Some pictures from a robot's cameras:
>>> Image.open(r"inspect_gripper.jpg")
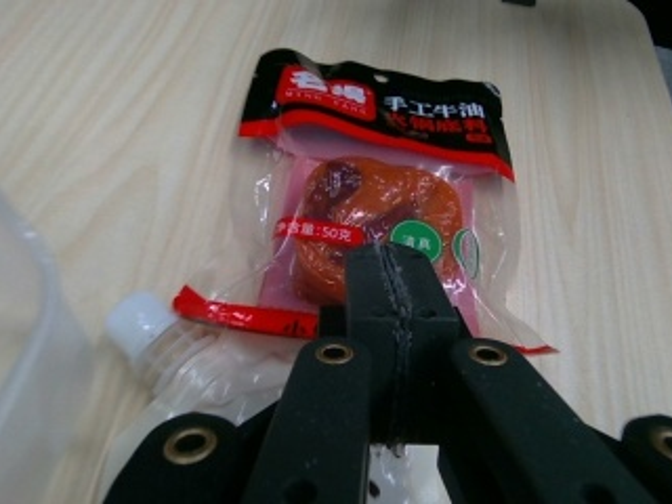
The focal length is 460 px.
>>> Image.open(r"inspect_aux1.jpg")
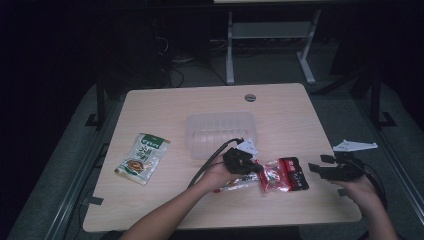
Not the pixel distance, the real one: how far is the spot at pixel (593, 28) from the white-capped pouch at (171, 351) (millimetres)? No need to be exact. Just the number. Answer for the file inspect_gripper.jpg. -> 288
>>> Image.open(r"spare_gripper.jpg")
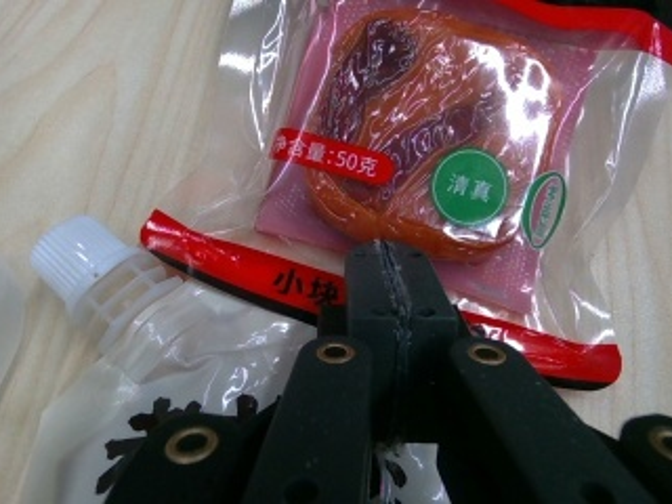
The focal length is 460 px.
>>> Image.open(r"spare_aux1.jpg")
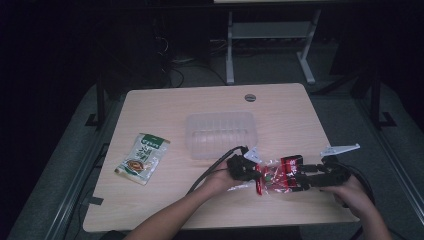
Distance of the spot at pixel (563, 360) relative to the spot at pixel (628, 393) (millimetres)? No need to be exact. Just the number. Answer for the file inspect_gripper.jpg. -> 23
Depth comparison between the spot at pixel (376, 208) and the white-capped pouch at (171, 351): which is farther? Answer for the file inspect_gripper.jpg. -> spot at pixel (376, 208)
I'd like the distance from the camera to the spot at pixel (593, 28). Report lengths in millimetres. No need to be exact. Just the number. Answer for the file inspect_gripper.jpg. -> 264
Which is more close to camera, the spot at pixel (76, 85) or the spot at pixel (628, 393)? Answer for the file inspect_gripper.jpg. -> spot at pixel (628, 393)
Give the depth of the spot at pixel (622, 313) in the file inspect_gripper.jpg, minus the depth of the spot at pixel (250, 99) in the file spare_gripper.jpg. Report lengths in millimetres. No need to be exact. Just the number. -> 30
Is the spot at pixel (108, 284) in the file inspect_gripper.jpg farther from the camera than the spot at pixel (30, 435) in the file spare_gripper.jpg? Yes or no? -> Yes
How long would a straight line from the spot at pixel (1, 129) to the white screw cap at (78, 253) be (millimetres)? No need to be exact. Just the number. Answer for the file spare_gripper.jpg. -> 63
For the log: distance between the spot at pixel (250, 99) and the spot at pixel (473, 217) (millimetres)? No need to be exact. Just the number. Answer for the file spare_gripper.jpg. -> 76
